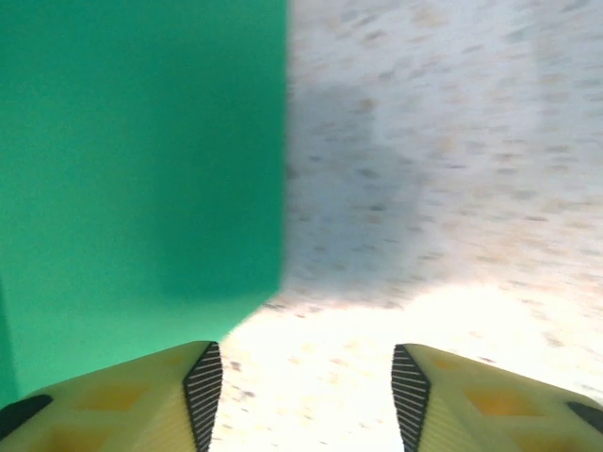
Q1. Where along the depth axis is the spot at (159, 14), counting from the camera, in millimeters? Tell me briefly.
A1. The spot at (159, 14) lies at roughly 97 millimeters from the camera.

Q2. Find the real distance, not the image one, between the spot at (542, 232) and the spot at (456, 134). Measure in millimeters. Tell me briefly.
A2. As the crow flies, the spot at (542, 232) to the spot at (456, 134) is 40 millimeters.

Q3. how far is it the spot at (268, 252) to the spot at (159, 14)
Measure in millimeters. Tell me briefly.
A3. As the crow flies, the spot at (268, 252) to the spot at (159, 14) is 72 millimeters.

Q4. Need depth of the spot at (268, 252) from the camera. Measure in millimeters. Tell me briefly.
A4. The estimated depth of the spot at (268, 252) from the camera is 113 millimeters.

Q5. Let me know the depth of the spot at (456, 134). Measure in millimeters. Tell me briefly.
A5. Looking through the camera, the spot at (456, 134) is about 102 millimeters away.

Q6. In three-dimensional space, how far apart are the spot at (213, 325) and the spot at (523, 263), in millimeters? Tell me briefly.
A6. The distance separating the spot at (213, 325) and the spot at (523, 263) is roughly 99 millimeters.

Q7. What's the z-distance of the spot at (131, 410) from the camera, in millimeters? Tell me briefly.
A7. The depth of the spot at (131, 410) is 60 millimeters.

Q8. How far is the spot at (523, 263) from me, looking through this camera, in millimeters? Tell me briefly.
A8. The z-distance from the camera to the spot at (523, 263) is 110 millimeters.

